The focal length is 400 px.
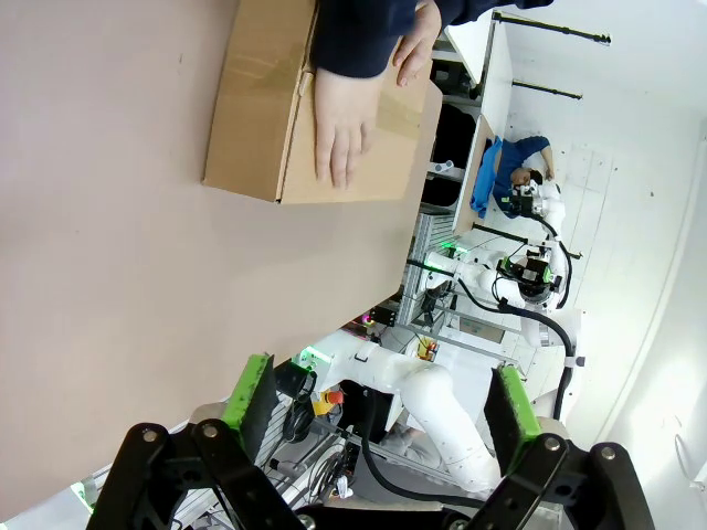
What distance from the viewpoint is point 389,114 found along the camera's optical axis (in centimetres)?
49.9

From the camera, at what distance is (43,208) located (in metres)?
0.24

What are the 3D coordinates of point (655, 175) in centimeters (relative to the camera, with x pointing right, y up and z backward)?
(255.6, 82.6, -267.1)

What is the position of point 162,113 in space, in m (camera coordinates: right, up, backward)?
(-0.179, 0.148, -0.324)

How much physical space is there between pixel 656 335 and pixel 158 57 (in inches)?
158.51

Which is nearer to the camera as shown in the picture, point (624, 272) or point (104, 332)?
point (104, 332)

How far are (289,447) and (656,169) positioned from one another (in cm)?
344.7

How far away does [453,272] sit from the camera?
2.14m

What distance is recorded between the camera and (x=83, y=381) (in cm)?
31.5

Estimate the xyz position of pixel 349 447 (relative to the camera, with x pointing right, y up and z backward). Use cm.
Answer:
(-1.9, -59.5, -127.2)

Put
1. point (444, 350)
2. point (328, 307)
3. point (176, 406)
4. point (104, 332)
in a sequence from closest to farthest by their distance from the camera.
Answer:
point (104, 332)
point (176, 406)
point (328, 307)
point (444, 350)

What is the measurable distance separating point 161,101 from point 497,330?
2962 mm

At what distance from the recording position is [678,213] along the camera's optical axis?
2630 mm

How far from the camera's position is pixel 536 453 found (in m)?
0.09

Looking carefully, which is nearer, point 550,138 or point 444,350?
point 444,350

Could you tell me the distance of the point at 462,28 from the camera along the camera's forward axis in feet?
3.49

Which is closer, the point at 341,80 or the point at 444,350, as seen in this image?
the point at 341,80

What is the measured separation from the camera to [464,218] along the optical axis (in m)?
1.96

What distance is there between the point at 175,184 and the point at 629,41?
141.51 inches

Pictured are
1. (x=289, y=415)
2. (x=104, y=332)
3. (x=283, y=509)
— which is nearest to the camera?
(x=283, y=509)

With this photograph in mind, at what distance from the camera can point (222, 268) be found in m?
0.47

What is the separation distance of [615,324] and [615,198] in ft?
3.64

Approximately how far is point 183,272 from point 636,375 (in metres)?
3.95
